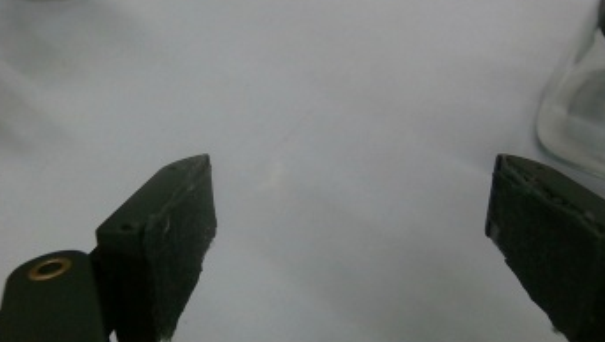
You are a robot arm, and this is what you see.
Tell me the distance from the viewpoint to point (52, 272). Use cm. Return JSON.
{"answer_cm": 7}
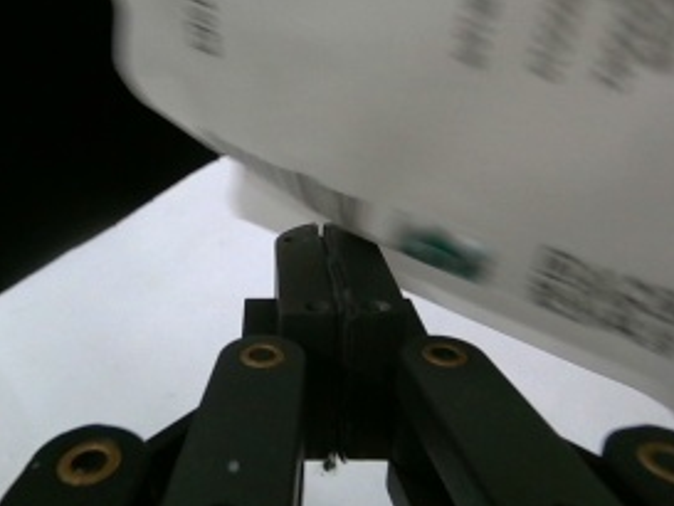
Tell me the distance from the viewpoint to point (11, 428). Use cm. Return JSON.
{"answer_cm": 25}
